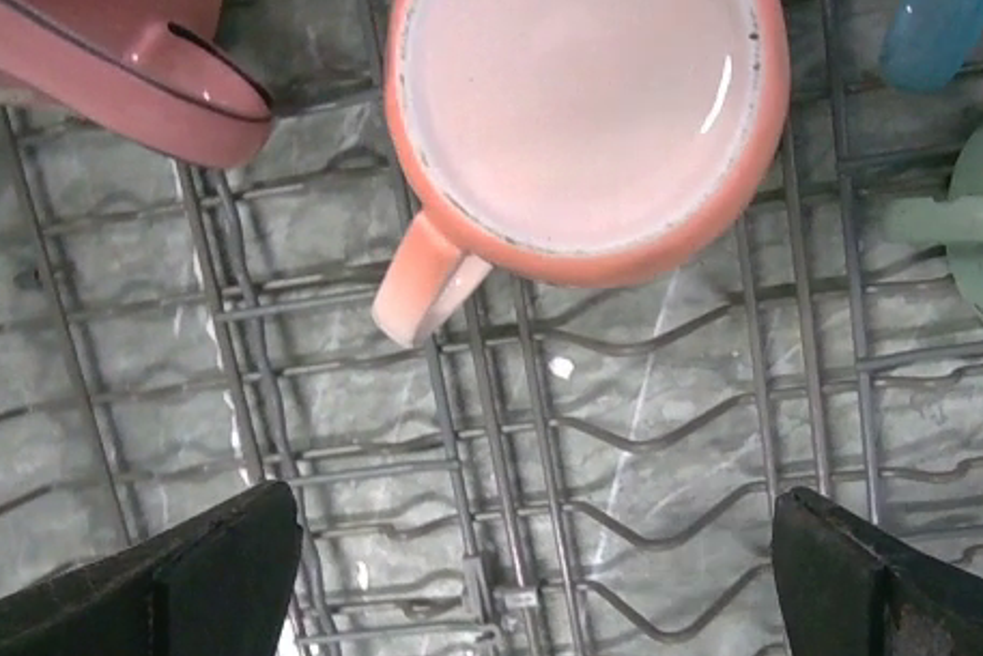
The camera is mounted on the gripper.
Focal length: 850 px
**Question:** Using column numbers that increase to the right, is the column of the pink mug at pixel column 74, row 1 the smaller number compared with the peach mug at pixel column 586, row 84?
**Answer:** yes

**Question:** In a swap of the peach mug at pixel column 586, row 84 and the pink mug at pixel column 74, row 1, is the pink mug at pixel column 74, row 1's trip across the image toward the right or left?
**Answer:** right

